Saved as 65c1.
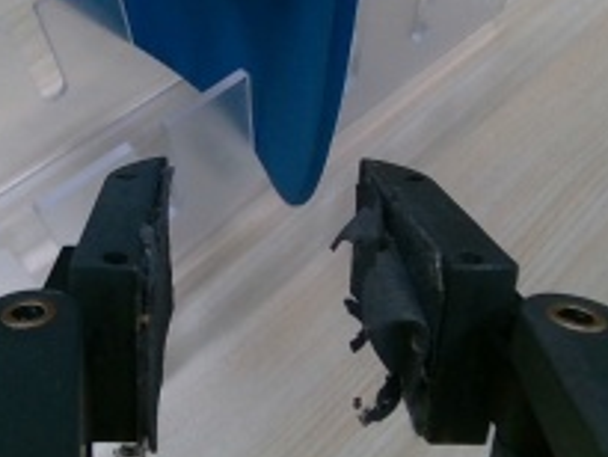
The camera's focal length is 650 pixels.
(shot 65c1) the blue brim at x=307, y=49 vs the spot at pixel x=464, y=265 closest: The spot at pixel x=464, y=265
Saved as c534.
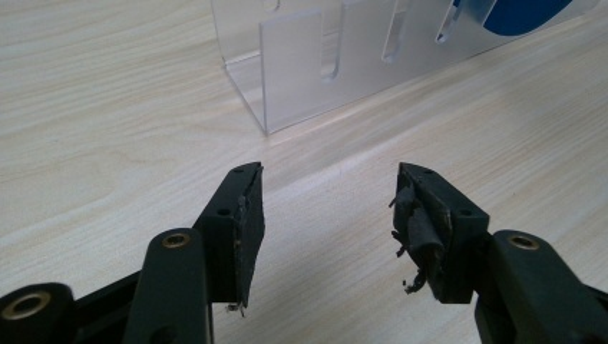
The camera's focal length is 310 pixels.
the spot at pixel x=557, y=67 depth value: 225 mm
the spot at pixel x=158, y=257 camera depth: 64 mm
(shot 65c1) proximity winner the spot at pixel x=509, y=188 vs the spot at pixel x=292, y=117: The spot at pixel x=292, y=117
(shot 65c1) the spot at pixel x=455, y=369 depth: 82 mm
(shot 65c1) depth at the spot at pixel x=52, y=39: 203 mm
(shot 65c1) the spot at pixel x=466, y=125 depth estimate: 263 mm
